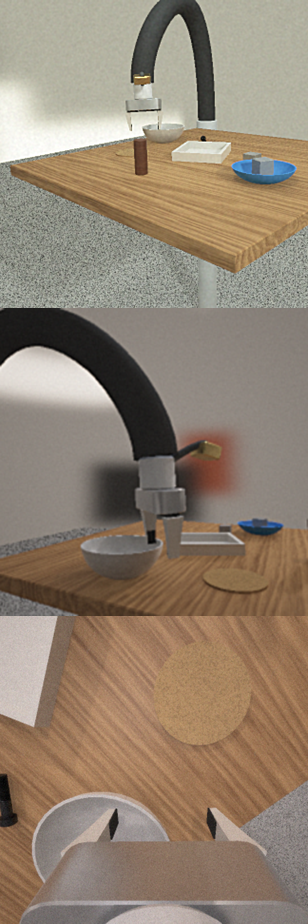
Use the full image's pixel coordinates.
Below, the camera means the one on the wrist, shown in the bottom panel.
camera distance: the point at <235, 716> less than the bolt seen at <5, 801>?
yes
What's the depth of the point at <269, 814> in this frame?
1.220m
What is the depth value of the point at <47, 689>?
0.178m
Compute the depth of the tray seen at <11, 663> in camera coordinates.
0.188m
